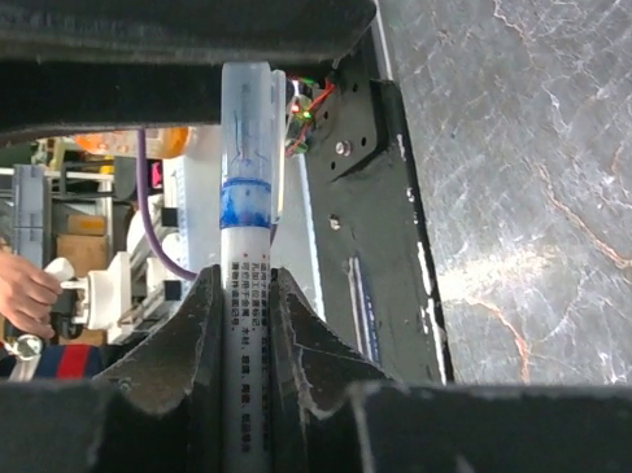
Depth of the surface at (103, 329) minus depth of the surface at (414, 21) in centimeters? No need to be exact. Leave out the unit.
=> 65
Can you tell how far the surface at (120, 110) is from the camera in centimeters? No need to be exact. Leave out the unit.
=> 14
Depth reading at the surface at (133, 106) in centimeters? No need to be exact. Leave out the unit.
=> 14
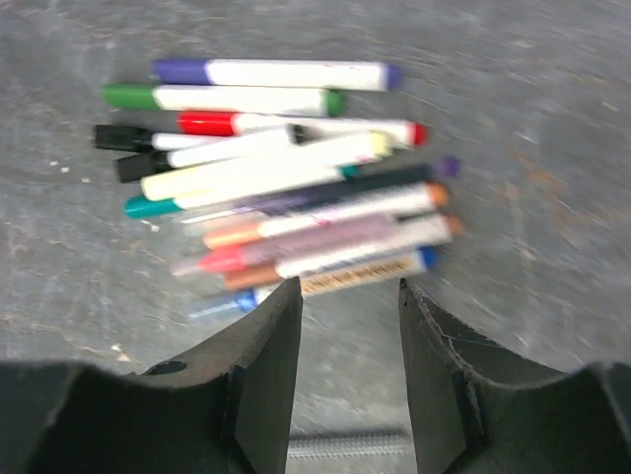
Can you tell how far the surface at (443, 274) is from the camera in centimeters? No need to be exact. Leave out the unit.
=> 21
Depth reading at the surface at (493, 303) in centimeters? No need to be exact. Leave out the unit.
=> 21
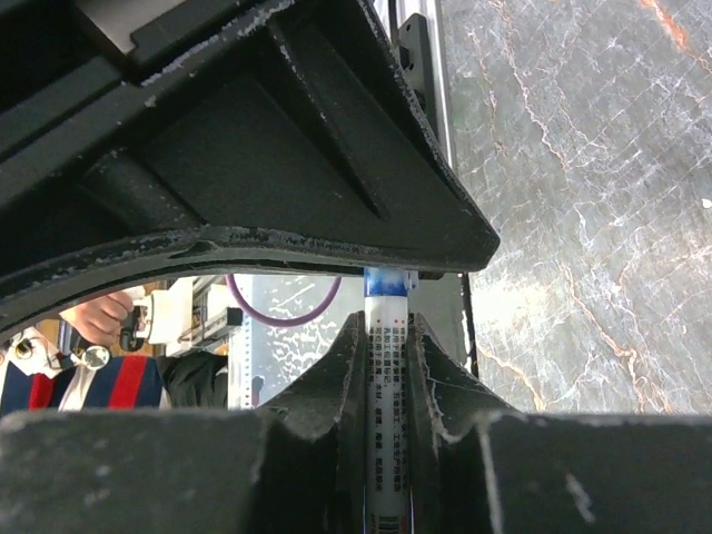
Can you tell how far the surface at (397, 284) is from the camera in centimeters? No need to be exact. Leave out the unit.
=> 12
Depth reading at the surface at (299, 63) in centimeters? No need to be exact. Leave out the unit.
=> 9
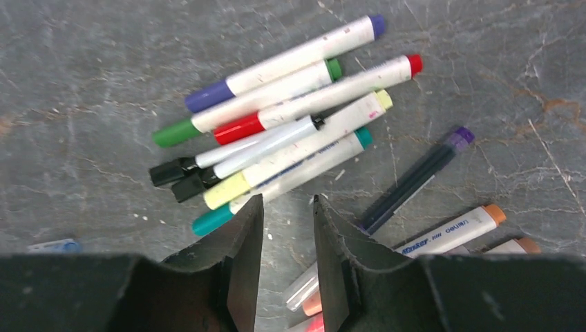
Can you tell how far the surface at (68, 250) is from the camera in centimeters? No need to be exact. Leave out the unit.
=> 21
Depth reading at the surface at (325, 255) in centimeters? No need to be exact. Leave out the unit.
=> 10
